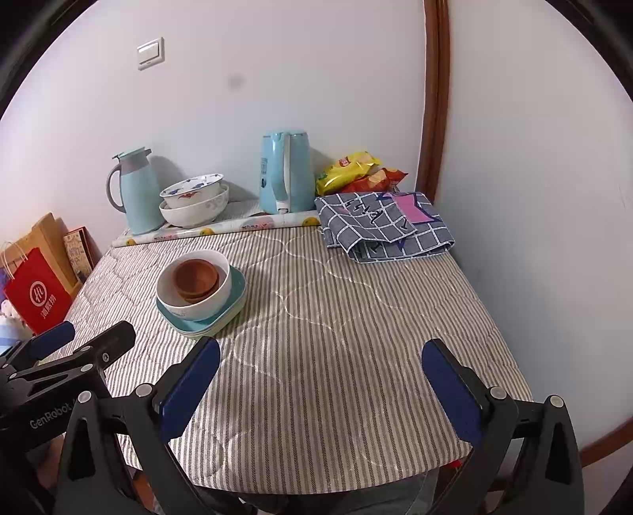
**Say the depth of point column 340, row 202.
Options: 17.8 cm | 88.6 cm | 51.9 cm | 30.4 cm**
51.9 cm

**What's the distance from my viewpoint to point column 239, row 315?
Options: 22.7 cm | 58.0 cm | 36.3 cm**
36.3 cm

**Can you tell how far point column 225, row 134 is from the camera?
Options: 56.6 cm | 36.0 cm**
56.6 cm

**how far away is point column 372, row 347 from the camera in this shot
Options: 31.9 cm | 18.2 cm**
31.9 cm

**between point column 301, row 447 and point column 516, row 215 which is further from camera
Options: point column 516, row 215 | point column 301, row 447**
point column 516, row 215

